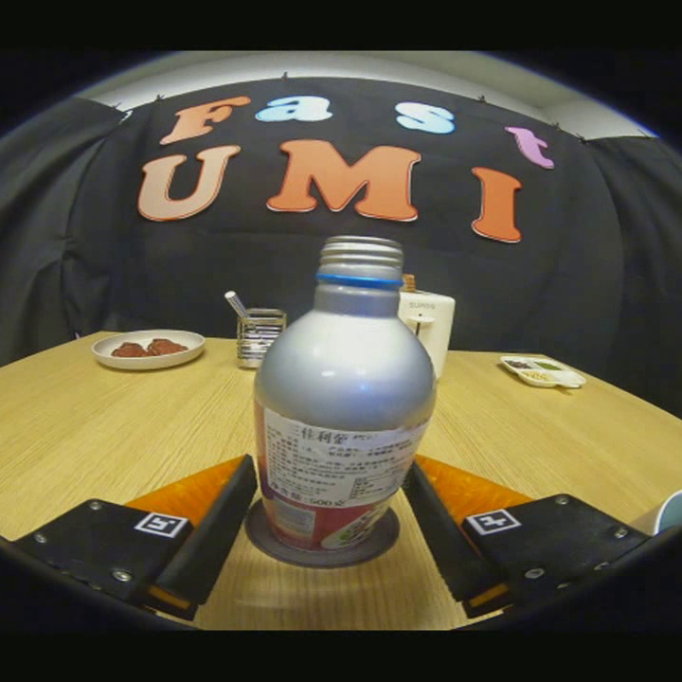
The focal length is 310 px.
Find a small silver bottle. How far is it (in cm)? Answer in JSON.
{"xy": [343, 389], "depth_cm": 9.2}
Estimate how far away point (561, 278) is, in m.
0.644
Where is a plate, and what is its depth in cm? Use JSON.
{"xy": [174, 361], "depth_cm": 43.6}
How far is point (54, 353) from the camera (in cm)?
46.1
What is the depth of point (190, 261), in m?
0.768
